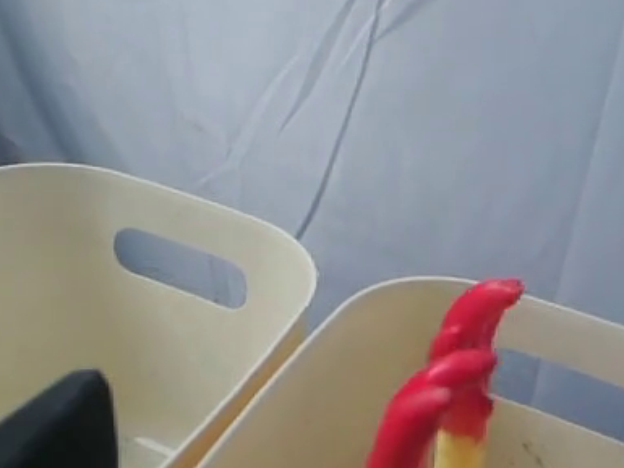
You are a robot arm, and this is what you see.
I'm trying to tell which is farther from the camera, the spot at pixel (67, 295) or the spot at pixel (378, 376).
The spot at pixel (67, 295).

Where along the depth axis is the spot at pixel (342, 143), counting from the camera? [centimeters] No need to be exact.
53 centimetres.

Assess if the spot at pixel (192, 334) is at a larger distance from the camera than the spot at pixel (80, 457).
Yes.

